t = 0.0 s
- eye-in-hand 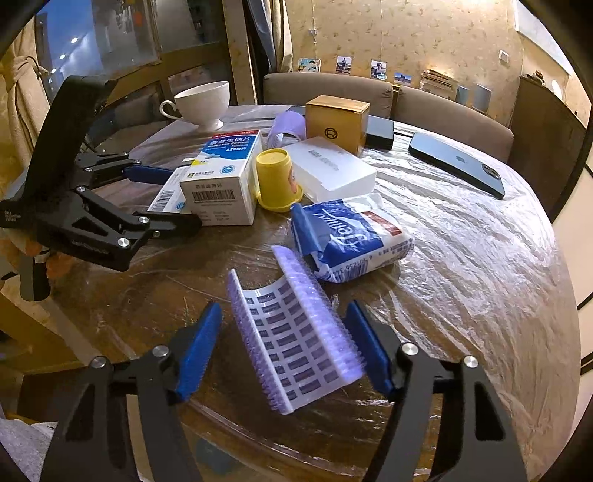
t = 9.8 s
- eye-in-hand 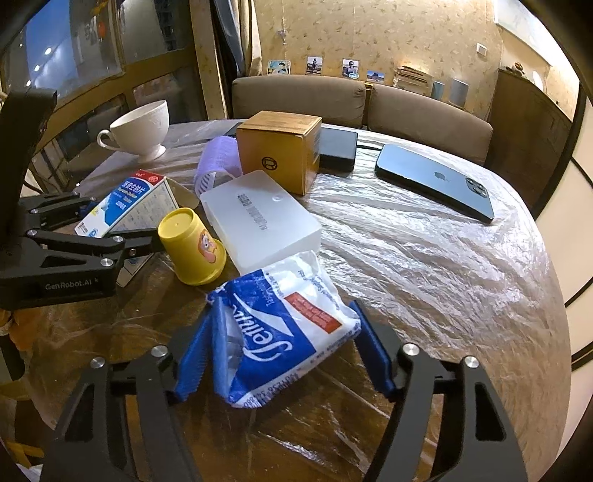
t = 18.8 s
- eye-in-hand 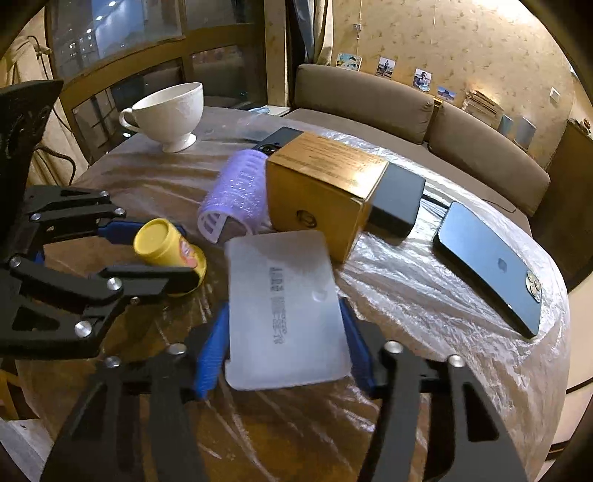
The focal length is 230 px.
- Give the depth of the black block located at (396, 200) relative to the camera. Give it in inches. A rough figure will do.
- Estimated at 6 inches.
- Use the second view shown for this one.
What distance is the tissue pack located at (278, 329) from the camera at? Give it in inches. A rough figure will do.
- Close to 4 inches.
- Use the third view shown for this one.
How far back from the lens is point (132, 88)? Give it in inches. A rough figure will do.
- The camera is 26 inches from point (132, 88).
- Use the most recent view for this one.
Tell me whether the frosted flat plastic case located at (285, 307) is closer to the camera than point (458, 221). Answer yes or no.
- Yes
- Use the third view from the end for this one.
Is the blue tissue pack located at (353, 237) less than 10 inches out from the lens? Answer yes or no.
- Yes
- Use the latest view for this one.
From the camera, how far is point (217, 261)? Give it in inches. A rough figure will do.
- Maybe 6 inches.
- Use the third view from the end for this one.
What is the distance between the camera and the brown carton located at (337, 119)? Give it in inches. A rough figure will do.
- 8 inches.
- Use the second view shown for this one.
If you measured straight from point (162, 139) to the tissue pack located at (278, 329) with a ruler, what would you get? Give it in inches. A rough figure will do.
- It's about 11 inches.
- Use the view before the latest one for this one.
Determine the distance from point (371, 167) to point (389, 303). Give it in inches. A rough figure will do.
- The distance is about 6 inches.
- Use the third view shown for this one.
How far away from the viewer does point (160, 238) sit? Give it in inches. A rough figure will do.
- Around 4 inches.
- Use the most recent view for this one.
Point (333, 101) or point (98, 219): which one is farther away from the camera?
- point (333, 101)
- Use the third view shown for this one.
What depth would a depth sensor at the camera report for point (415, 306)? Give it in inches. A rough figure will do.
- About 5 inches.
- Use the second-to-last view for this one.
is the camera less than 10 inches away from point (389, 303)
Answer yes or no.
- Yes
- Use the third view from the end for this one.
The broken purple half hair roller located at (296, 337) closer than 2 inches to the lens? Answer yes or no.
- No
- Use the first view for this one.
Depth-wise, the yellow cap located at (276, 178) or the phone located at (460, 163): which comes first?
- That would be the yellow cap.
